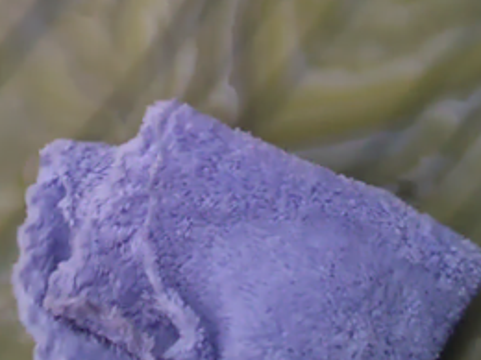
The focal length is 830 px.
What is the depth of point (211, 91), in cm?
28.9
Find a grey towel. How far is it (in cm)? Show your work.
Location: (235, 277)
Opposite edges: (19, 260), (455, 323)
Size in pixels = √((455 - 19)² + (323 - 260)²) = 441 px
Real size ≈ 12.5 cm
Depth = focal length · real size / size in pixels = 830 · 12.5 / 441 = 23.5 cm
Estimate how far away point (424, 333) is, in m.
0.24
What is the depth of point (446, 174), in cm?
29.2
